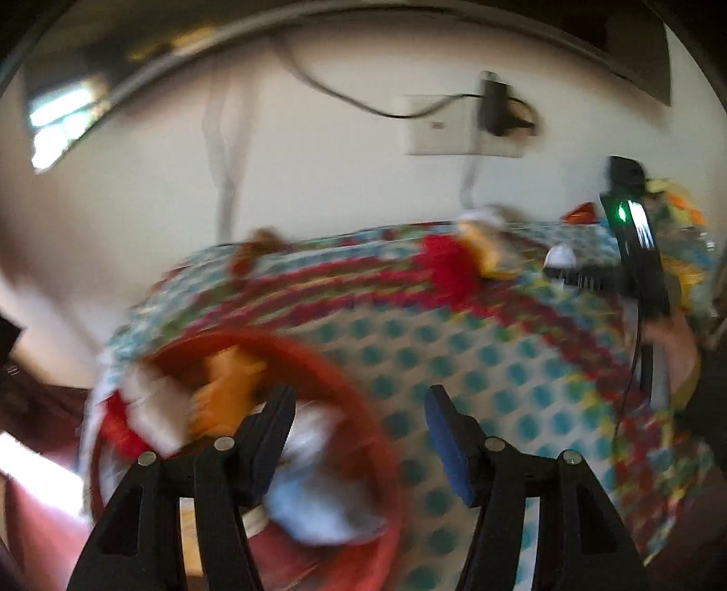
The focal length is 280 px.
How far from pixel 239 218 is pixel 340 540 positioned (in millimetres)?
419

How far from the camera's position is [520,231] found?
37.9 centimetres

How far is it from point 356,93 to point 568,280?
33.5 cm

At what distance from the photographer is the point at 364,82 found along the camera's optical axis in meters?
0.252

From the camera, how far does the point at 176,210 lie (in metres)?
0.353

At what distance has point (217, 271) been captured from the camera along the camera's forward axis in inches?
14.20

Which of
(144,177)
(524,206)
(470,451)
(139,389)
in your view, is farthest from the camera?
(524,206)

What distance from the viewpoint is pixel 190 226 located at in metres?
0.380

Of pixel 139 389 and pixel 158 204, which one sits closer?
pixel 139 389

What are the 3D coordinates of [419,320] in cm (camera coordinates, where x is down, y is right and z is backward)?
(0.7, 6.4, -29.0)

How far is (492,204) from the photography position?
0.386 meters

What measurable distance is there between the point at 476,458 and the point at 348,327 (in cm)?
23.3

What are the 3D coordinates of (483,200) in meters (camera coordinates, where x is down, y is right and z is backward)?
(-0.178, 0.196, -0.381)

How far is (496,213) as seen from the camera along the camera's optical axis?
0.345 m

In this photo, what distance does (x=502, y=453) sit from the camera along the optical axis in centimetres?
6.6

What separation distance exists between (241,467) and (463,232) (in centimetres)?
33.5

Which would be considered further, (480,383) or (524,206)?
(524,206)

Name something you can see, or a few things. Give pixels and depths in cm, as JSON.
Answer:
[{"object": "red round tray", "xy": [359, 403], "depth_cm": 19.8}, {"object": "orange toy", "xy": [223, 387], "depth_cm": 20.6}, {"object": "pale blue sock", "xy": [314, 500], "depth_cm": 14.4}]
